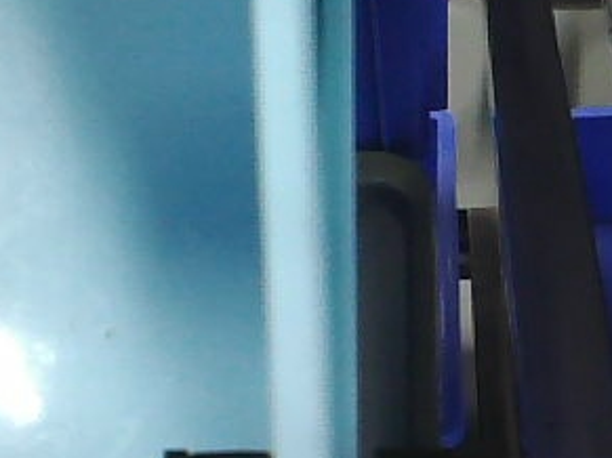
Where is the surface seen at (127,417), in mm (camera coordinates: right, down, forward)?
(-34, 35, 195)

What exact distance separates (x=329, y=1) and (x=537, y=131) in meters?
0.455

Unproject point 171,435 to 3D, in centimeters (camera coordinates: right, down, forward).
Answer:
(-2.5, 3.9, 19.6)

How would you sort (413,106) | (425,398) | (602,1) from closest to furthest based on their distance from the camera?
(425,398) → (413,106) → (602,1)

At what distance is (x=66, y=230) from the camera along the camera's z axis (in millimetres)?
190

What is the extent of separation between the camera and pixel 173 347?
0.635 feet

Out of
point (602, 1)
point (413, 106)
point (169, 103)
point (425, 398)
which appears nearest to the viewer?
point (169, 103)

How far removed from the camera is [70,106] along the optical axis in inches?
7.38

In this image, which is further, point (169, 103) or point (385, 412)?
point (385, 412)

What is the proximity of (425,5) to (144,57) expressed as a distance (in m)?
0.322

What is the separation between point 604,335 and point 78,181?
308 mm

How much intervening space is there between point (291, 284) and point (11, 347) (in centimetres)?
11.5

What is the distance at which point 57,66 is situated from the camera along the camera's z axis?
0.610 feet

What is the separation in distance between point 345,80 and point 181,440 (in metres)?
0.113

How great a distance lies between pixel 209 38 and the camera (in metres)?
0.187

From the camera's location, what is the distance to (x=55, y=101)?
0.187m

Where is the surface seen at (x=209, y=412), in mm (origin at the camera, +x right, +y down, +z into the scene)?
(-18, 35, 195)

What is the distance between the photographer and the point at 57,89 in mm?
186

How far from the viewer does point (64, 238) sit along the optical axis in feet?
0.623

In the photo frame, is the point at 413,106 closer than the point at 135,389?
No

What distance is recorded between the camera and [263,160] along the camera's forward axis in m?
0.092
